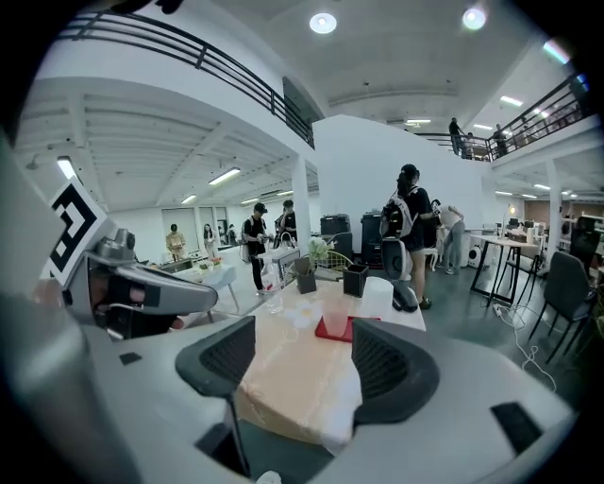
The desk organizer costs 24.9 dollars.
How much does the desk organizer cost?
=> The desk organizer costs 24.9 dollars.
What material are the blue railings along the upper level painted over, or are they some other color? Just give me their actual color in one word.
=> Black
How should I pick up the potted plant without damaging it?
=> Hold it by its container with a gentle, steady grip and keep it upright so the leaves aren't crushed.
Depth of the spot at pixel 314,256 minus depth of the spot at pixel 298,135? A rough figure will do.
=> -6 ft
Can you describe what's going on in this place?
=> This is a bright, white-walled indoor space with an upper level behind dark railings, seen through a wide fisheye lens. Several people are standing around, some near tables and others up on the balcony. In the foreground, dark gripper jaws face a table with a few small items on it.
